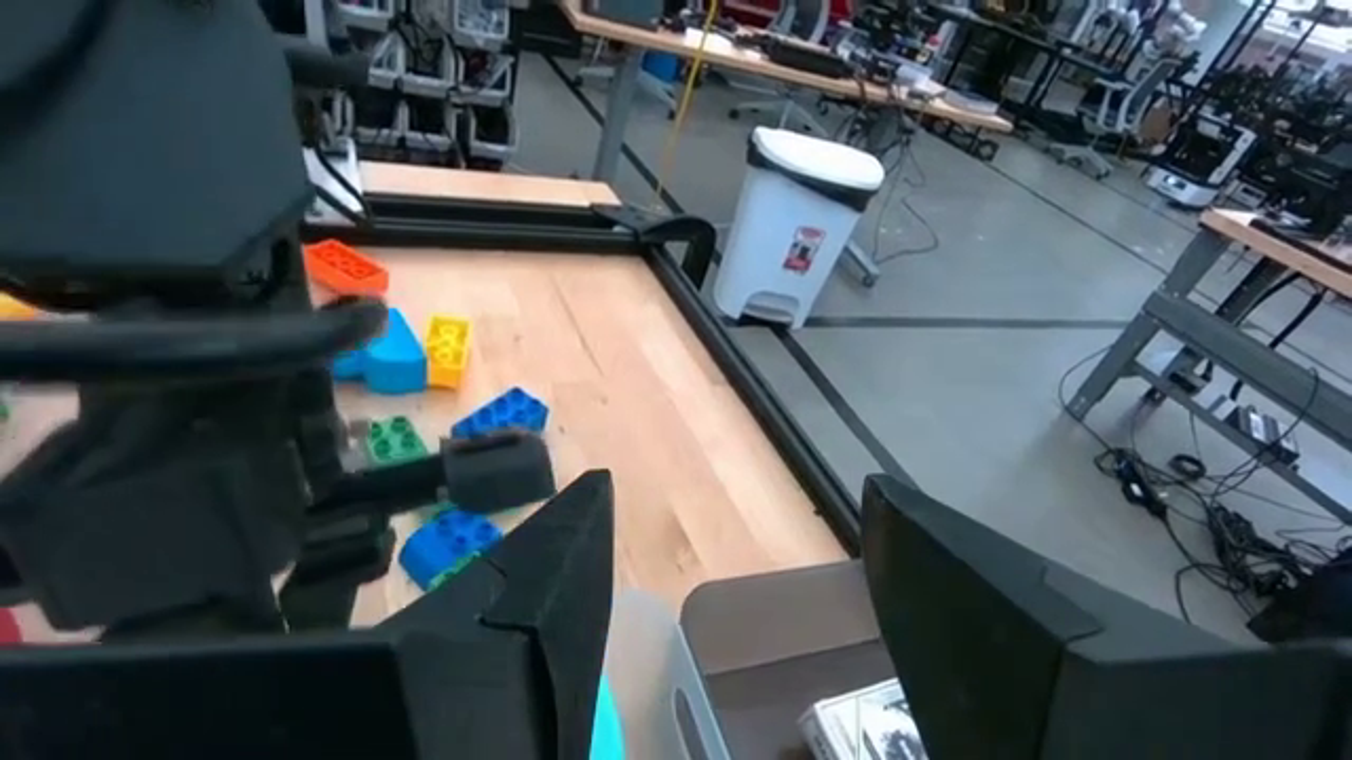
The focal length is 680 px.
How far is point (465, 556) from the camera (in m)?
0.37
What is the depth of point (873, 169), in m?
2.17
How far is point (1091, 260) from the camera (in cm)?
409.8
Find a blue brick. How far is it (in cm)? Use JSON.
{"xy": [514, 410], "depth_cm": 47.8}
